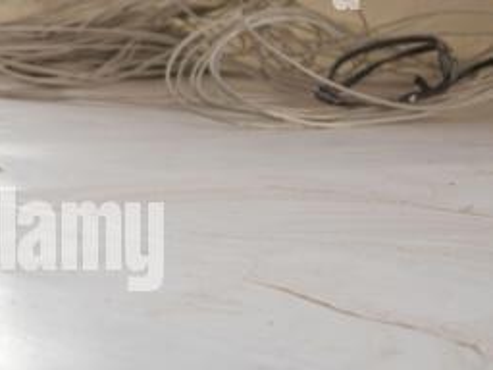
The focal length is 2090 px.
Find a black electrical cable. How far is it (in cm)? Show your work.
Position in the image: (397, 54)
Opposite edges: (316, 89), (455, 58)
Size in the image = √((455 − 316)² + (89 − 58)²) = 142 px
Actual size ≈ 33.8 cm
Distance from the camera = focal length × actual size / size in the image = 2090 × 33.8 / 142 = 497.5 cm
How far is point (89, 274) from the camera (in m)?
3.212
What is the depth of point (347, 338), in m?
2.996
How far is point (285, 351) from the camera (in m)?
2.946
